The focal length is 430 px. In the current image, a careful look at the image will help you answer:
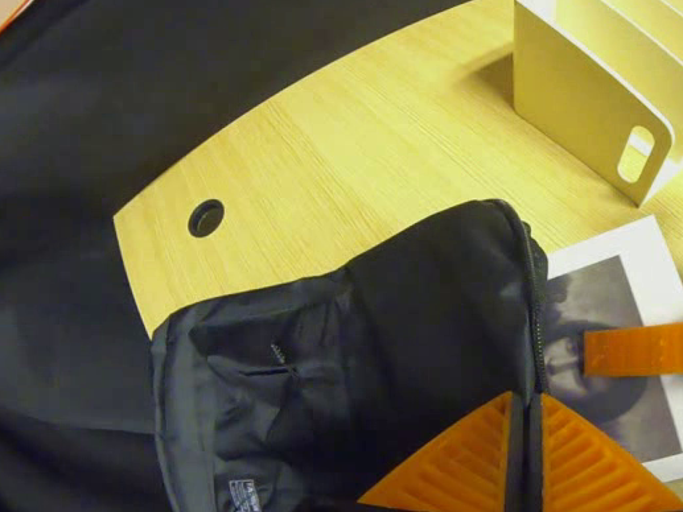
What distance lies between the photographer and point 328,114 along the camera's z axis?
61.0 centimetres

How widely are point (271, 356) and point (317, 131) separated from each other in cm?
36.8

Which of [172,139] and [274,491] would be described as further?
[172,139]

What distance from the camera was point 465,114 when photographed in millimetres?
525

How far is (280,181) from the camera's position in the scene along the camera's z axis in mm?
580

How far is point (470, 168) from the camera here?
0.49 m

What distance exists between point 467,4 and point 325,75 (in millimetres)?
312

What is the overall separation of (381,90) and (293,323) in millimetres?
413

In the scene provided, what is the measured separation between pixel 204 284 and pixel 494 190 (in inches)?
15.74

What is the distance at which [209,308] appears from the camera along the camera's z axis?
0.47 metres

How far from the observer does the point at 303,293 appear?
1.349ft

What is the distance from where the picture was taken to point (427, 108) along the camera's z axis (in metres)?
0.55

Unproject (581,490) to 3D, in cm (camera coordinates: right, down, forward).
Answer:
(4.9, 6.6, 7.5)

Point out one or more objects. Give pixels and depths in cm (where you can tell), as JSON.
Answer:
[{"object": "cream slotted plastic bookshelf", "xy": [638, 71]}, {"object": "open black fabric schoolbag", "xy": [340, 375], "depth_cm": 36.3}, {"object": "light wooden worktop", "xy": [366, 151], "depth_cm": 55.3}, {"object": "dark portrait", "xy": [633, 417]}]

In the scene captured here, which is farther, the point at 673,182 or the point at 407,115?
the point at 407,115

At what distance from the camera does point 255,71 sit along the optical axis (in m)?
0.59

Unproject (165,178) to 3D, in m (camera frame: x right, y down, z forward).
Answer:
(-0.313, -0.136, 0.676)

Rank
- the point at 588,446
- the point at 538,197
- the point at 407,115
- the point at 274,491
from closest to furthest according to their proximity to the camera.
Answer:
the point at 588,446, the point at 274,491, the point at 538,197, the point at 407,115
